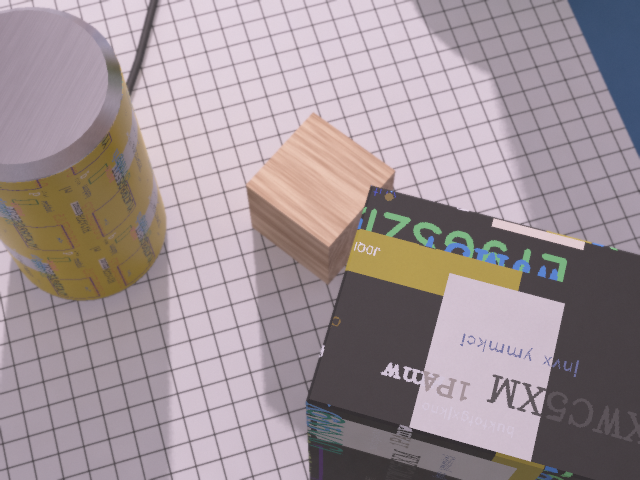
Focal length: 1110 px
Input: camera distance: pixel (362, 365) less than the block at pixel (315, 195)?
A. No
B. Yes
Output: B. Yes
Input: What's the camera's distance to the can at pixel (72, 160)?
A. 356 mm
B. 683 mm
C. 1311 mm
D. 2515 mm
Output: A. 356 mm
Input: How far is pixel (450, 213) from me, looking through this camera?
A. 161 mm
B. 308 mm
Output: B. 308 mm
